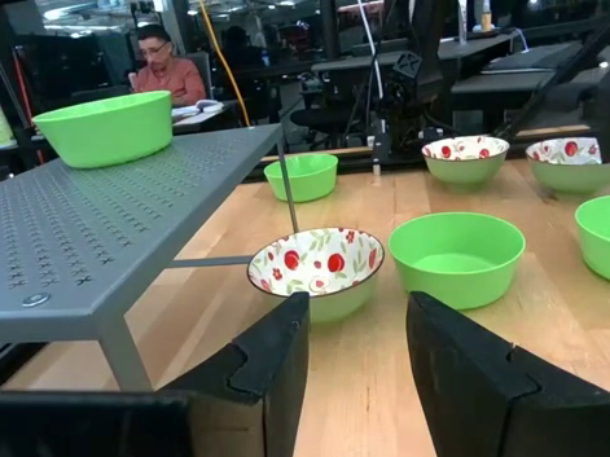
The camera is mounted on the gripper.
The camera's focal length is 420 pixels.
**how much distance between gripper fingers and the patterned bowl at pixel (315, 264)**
318mm

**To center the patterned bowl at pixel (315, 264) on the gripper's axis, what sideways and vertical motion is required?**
left 18mm and down 116mm

